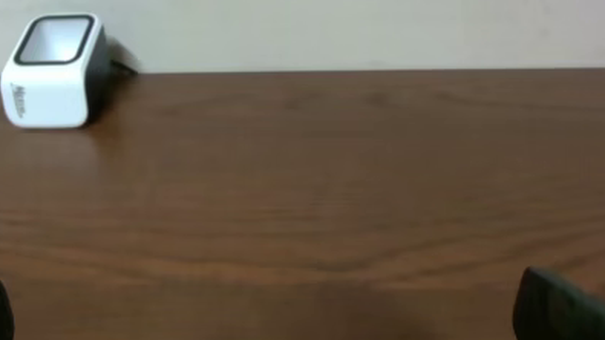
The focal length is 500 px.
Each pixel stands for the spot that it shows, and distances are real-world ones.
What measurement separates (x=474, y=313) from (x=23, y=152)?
404 millimetres

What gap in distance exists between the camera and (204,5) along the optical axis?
558mm

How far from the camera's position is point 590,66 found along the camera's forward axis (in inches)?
23.73

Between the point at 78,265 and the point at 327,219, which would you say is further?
the point at 327,219

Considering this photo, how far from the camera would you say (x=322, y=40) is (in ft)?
1.913

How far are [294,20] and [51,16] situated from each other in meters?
0.275

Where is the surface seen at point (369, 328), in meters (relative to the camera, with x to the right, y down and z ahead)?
(0.038, 0.091, 0.298)

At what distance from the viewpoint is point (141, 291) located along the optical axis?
1.034 ft

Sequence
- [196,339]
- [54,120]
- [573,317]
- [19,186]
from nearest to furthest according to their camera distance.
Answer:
[573,317] → [196,339] → [19,186] → [54,120]

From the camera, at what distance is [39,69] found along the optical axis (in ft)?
1.501

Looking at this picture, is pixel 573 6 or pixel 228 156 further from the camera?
pixel 573 6

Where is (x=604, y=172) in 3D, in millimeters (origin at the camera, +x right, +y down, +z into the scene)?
(246, 1, 430)

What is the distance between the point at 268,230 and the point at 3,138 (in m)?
0.303

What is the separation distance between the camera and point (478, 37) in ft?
1.911

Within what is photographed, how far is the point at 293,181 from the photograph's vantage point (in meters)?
0.416

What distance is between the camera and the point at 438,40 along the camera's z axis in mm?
584

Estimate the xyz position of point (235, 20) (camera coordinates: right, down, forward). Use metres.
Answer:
(-0.080, -0.175, 0.569)

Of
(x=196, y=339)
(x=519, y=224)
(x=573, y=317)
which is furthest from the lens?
(x=519, y=224)

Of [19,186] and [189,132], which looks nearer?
[19,186]

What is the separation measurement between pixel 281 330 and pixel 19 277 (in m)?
0.180

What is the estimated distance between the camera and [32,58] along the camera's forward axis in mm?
473

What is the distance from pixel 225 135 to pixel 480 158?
231 mm

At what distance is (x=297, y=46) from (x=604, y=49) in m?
0.350
